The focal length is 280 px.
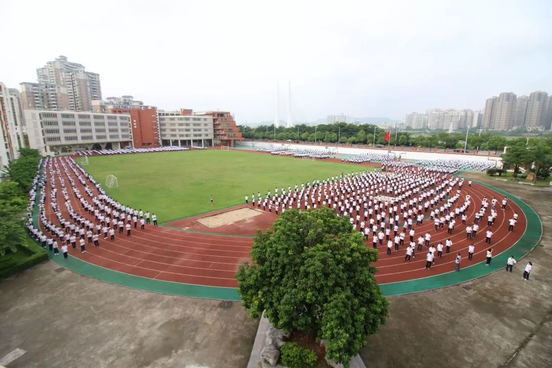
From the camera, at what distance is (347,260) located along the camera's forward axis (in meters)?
6.97

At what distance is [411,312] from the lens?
31.7 feet

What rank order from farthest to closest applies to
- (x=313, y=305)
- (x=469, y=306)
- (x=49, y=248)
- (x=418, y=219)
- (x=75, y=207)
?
(x=75, y=207)
(x=418, y=219)
(x=49, y=248)
(x=469, y=306)
(x=313, y=305)

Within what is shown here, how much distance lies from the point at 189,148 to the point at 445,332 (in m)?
73.9

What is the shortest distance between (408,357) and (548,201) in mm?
24904

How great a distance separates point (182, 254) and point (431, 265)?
11.9 metres

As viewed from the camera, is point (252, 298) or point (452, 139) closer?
point (252, 298)

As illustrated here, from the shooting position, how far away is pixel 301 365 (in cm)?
694

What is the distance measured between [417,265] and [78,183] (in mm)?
33764

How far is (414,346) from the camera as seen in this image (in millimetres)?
8172

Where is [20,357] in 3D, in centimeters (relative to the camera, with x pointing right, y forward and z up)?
(-720, 791, -489)

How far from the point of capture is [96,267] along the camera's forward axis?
12945 millimetres

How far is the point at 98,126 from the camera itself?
208 feet

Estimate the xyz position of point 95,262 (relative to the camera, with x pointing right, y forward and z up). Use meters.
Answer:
(-8.57, 13.34, -3.75)

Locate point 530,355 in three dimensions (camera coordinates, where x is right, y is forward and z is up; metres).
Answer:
(7.15, 7.88, -4.82)

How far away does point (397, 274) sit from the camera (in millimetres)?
12219

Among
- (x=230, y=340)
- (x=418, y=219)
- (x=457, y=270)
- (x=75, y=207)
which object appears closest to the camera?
(x=230, y=340)

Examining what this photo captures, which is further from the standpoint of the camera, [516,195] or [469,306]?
[516,195]

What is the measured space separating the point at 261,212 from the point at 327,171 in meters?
19.8

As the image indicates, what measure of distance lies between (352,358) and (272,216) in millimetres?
13040

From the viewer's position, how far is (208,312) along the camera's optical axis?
9.71 metres

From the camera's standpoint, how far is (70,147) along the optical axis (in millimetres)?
62094

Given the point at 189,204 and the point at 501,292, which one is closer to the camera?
the point at 501,292
